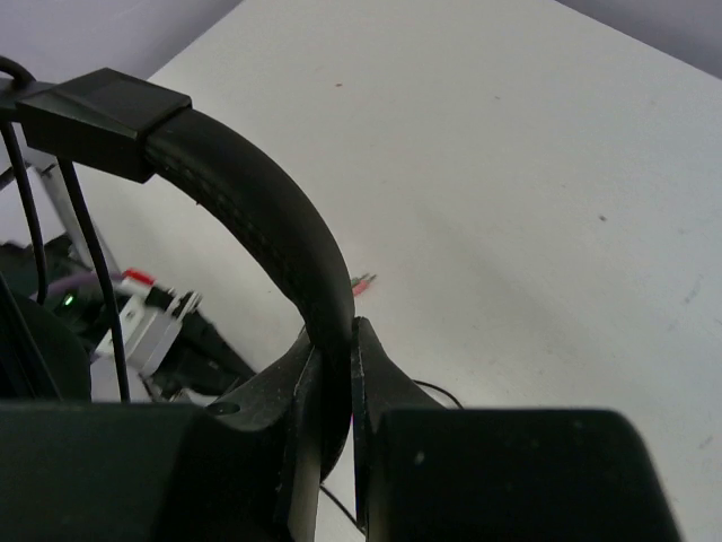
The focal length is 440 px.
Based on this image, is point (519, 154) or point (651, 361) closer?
point (651, 361)

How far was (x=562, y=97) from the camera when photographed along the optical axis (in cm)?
54.3

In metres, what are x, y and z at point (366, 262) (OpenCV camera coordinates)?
(0.006, -0.018, 0.529)

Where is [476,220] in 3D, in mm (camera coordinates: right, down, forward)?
(133, -66, 511)

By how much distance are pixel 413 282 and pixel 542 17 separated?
1.370ft

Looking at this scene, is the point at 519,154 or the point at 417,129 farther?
the point at 417,129

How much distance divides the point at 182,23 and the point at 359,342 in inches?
34.52

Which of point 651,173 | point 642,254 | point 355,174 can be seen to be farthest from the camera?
point 355,174

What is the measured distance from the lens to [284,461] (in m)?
0.065

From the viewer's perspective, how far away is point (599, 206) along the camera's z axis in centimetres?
48.0

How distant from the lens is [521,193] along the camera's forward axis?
1.670 feet

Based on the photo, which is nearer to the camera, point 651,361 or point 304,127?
point 651,361

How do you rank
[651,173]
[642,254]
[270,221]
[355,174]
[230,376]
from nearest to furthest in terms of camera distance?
1. [270,221]
2. [230,376]
3. [642,254]
4. [651,173]
5. [355,174]

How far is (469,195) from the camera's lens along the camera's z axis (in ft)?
1.723

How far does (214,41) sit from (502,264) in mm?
641

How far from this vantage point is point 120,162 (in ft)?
0.275

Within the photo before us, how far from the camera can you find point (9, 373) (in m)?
0.154

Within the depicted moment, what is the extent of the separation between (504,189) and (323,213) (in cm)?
22.5

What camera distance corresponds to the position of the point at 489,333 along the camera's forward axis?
0.461 m

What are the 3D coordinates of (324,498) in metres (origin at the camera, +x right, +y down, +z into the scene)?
(-0.037, 0.221, 0.440)

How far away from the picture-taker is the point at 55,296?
12.77 inches

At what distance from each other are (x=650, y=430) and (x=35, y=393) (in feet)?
1.487

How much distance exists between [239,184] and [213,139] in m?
0.013
